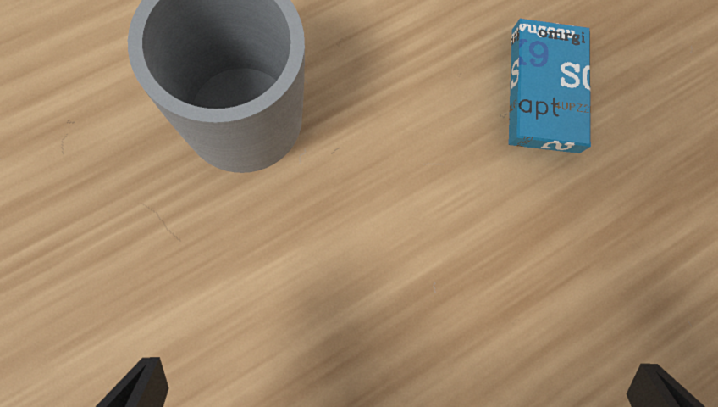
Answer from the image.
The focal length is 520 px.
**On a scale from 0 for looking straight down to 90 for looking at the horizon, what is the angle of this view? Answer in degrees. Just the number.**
13

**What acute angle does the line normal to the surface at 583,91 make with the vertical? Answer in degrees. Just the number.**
0

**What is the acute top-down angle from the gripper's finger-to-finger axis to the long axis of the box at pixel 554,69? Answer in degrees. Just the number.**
86

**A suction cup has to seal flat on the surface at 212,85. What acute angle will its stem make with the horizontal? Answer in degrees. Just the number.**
90

